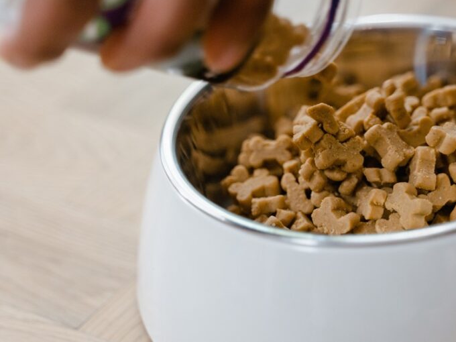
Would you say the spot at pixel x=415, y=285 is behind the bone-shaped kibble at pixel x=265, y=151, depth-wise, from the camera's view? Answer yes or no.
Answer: No
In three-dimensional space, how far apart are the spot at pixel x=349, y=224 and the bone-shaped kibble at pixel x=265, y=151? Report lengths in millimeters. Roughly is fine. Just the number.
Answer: 57
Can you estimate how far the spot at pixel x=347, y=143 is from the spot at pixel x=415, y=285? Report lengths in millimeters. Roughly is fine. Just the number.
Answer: 66
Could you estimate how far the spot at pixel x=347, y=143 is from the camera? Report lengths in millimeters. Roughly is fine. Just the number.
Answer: 393
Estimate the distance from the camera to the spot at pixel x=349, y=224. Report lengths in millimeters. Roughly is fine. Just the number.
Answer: 379
